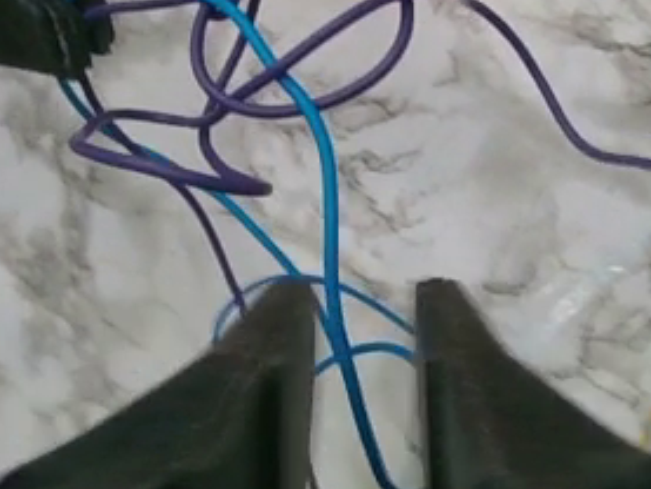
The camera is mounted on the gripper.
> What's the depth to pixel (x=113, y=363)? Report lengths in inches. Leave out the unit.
15.2
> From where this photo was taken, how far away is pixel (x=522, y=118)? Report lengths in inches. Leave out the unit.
13.3
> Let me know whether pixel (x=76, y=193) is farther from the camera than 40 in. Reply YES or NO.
NO
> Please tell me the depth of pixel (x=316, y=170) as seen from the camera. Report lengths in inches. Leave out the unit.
14.9
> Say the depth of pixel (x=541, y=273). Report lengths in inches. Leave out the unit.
11.9
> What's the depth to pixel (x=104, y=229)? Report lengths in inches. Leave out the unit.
17.0
